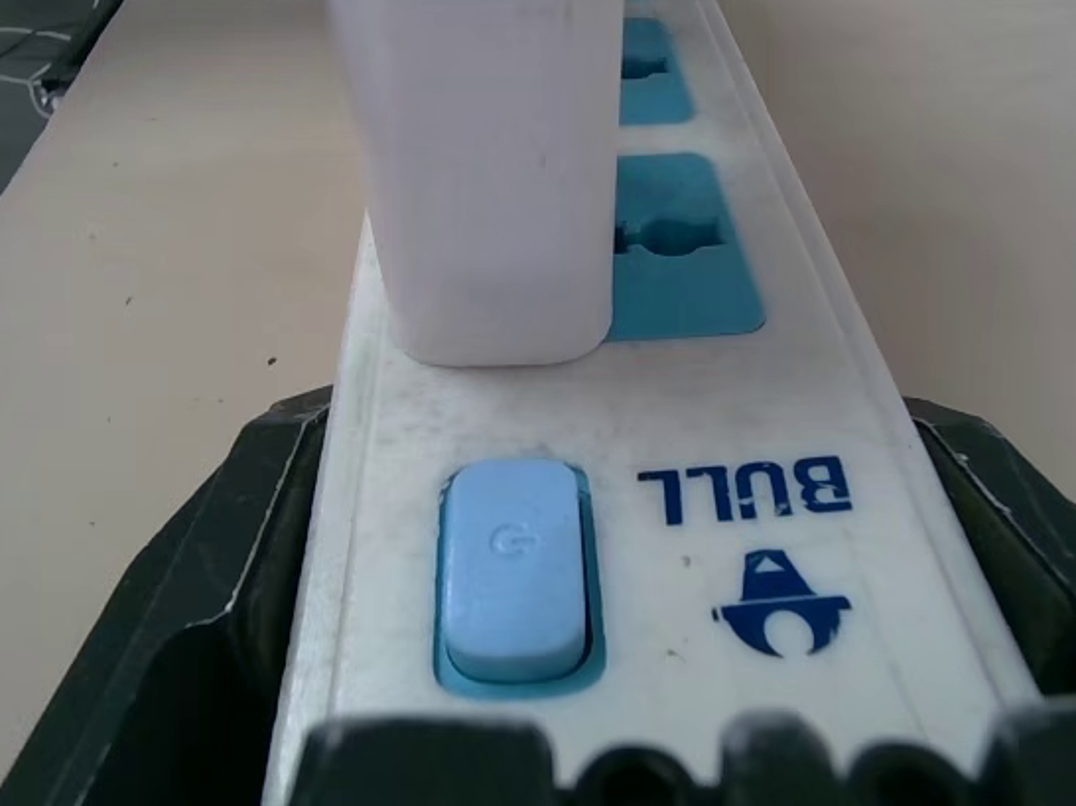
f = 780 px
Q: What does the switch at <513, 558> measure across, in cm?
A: It measures about 1.2 centimetres.
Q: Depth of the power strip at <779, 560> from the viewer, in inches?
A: It's about 2.6 inches away.
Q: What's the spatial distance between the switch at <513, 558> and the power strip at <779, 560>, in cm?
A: Close to 2.3 centimetres.
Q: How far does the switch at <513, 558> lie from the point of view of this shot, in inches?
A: Its depth is about 2.5 inches.
